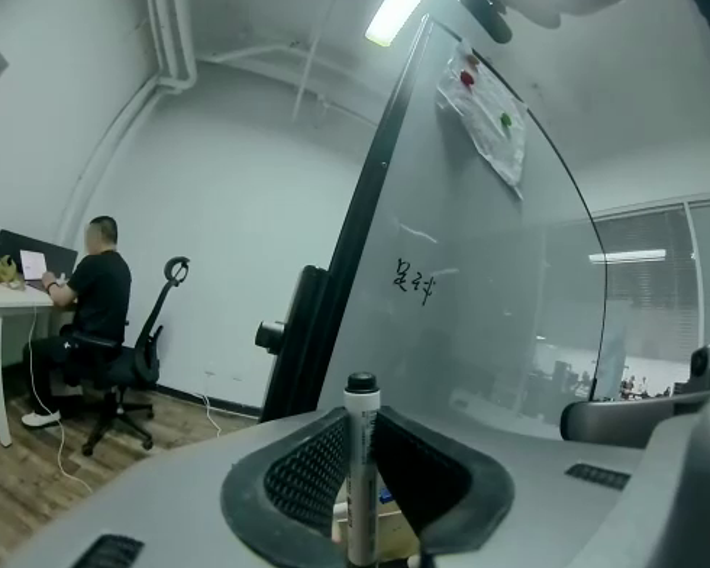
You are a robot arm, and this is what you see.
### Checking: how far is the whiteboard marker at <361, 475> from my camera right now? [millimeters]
89 millimetres

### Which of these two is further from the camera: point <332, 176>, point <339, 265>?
Point <332, 176>

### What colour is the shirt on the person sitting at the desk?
The shirt is black.

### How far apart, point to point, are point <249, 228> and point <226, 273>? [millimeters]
443 millimetres

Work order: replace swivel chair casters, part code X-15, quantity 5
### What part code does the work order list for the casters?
X-15

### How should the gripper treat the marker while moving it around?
Keep a firm but gentle grip on the barrel and hold it upright so it doesn't slip.

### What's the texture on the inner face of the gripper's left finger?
It has a dark, mesh-like grid texture.

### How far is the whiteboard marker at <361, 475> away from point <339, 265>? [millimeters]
137 millimetres

